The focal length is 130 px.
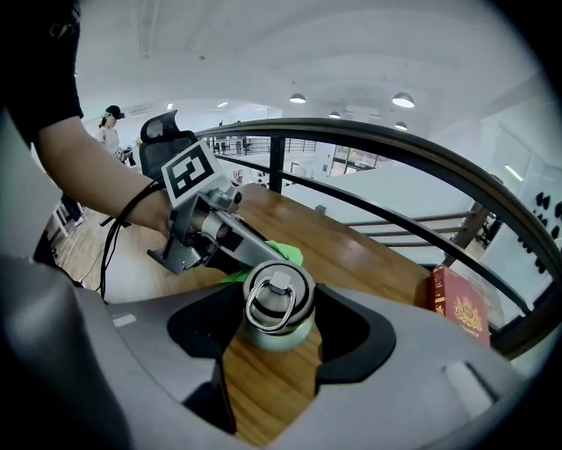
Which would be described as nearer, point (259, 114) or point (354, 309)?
point (354, 309)

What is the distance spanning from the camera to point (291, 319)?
7.4 cm

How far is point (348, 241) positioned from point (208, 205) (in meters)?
0.312

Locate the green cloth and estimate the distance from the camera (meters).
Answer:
(291, 253), 0.163 meters

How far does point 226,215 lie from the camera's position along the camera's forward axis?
13.4cm

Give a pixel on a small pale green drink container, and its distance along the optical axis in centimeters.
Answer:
(277, 309), 7.4 centimeters

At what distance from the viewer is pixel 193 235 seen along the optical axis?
0.134 m

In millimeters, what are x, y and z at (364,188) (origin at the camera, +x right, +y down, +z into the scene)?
(1107, -436, 1585)

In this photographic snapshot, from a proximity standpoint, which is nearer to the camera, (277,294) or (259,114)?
(277,294)

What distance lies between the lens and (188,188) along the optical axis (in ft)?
0.377

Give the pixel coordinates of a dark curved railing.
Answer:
(412, 149)

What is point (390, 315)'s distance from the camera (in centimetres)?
4.1

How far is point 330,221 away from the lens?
15.03 inches

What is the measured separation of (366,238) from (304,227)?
0.175 metres

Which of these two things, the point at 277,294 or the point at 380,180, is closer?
the point at 277,294

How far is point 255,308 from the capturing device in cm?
7.5

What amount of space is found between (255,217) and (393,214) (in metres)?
0.413

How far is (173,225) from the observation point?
0.118m

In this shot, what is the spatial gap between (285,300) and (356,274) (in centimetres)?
22.1

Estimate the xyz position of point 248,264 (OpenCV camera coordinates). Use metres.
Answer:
(-0.035, 0.045, 0.133)
